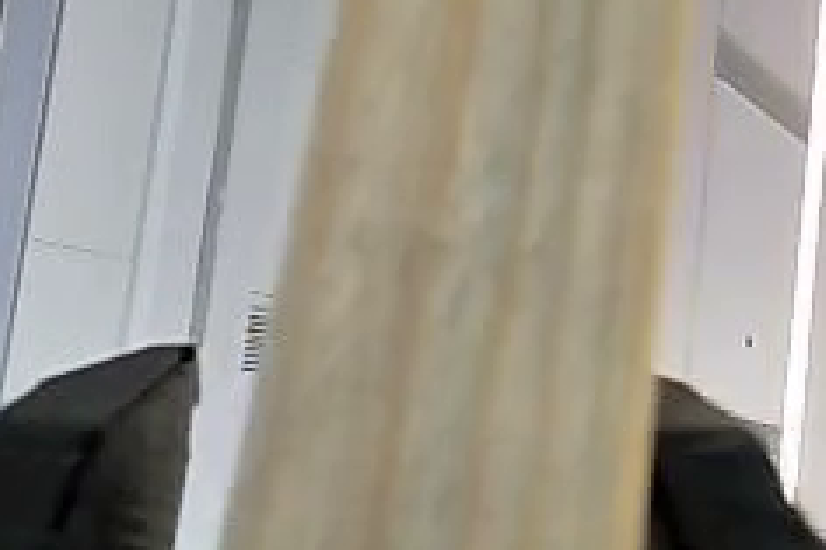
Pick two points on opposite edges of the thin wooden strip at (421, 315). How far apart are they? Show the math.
Actual size ≈ 2.5 cm
Endpoints: (282, 294), (652, 352)
Size in pixels = √((652 − 282)² + (352 − 294)²) = 375 px
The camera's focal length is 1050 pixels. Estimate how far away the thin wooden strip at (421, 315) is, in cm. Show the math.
Depth = focal length × actual size ÷ size in pixels = 1050 × 2.5 ÷ 375 = 7.0 cm
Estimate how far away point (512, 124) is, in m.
0.071
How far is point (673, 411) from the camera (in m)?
0.074
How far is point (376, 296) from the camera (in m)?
0.070
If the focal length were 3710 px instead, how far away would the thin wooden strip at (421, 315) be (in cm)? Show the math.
Depth = focal length × actual size ÷ size in pixels = 3710 × 2.5 ÷ 375 = 24.7 cm
